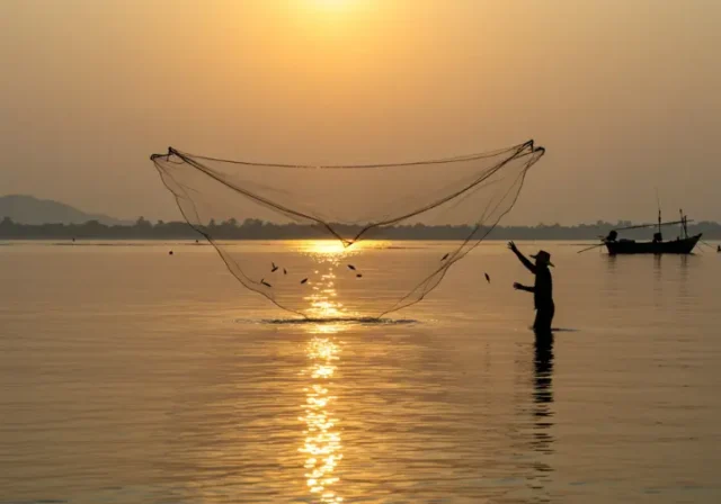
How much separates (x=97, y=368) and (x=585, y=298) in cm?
3413

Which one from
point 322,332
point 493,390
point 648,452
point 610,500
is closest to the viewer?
point 610,500

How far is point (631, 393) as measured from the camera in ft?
78.0

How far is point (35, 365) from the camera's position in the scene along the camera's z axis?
28625mm

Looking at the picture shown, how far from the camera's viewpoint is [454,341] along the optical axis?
115ft

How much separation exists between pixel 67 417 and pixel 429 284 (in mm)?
16400

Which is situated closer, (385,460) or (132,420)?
(385,460)

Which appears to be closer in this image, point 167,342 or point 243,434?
point 243,434

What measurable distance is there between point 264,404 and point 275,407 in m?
0.49

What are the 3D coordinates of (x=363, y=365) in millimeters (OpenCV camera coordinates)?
(59, 2390, 28156)

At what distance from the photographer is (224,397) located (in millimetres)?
22906

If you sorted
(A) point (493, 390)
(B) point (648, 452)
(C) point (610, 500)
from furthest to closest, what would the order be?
(A) point (493, 390) > (B) point (648, 452) > (C) point (610, 500)

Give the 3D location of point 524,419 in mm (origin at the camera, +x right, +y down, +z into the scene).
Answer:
(2515, 2567, 20469)

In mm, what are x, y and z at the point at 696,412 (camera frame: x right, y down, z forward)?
(5372, 2565, 21312)

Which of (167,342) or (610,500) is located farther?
(167,342)

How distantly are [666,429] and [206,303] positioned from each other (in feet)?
119

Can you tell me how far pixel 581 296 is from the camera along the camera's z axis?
60.4 meters

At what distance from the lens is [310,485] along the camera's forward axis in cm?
1513

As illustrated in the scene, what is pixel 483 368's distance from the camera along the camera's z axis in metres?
28.0

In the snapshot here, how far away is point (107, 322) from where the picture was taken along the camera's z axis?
4278 centimetres

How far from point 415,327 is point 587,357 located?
981 centimetres

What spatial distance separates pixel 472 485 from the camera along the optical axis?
50.2ft

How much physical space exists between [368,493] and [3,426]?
714 centimetres
